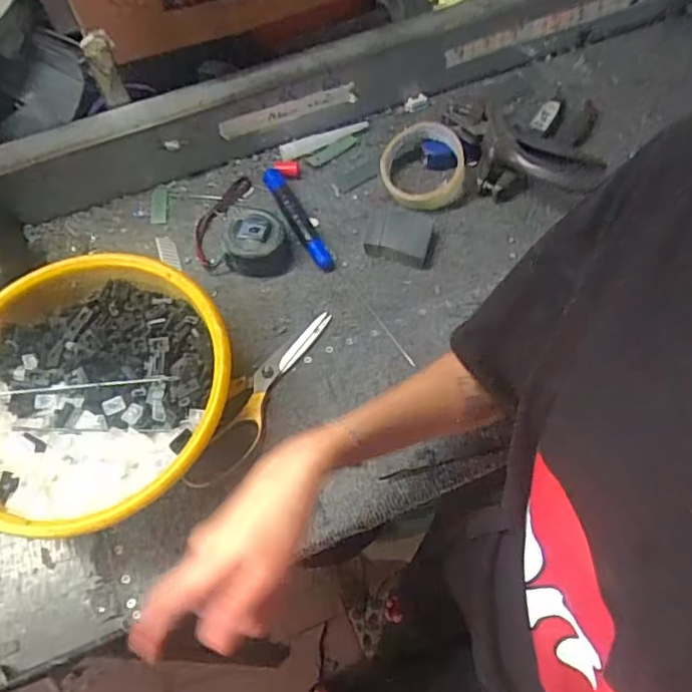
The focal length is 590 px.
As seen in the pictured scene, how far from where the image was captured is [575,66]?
71.4cm

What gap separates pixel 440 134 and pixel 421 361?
0.824 ft

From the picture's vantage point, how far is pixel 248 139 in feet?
2.135

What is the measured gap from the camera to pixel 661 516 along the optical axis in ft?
0.851

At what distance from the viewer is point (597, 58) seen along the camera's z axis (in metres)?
0.723

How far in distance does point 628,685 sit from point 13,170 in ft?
2.061

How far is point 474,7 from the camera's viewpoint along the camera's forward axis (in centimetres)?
64.8

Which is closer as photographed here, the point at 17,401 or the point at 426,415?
the point at 426,415

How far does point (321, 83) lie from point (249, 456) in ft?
1.309

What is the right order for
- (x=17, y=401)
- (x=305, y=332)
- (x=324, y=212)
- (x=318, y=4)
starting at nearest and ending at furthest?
1. (x=17, y=401)
2. (x=305, y=332)
3. (x=324, y=212)
4. (x=318, y=4)

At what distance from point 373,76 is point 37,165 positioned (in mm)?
360

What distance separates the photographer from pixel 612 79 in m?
0.733

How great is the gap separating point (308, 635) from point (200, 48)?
1.216 meters

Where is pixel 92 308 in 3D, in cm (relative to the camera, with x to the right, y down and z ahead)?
(-22.5, -3.3, 52.2)

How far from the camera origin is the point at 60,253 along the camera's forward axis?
2.014ft

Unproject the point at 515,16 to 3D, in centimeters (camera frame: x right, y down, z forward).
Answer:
(19.0, -36.9, 65.9)

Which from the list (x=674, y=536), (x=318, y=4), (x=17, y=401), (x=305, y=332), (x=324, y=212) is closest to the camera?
(x=674, y=536)

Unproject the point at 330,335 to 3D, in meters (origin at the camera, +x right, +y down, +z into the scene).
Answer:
(-0.015, -0.010, 0.568)

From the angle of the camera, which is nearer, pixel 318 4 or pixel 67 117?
pixel 67 117

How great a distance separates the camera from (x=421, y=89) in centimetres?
68.3

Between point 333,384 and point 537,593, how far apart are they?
0.262 m

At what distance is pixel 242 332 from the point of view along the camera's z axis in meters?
0.574

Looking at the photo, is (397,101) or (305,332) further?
(397,101)
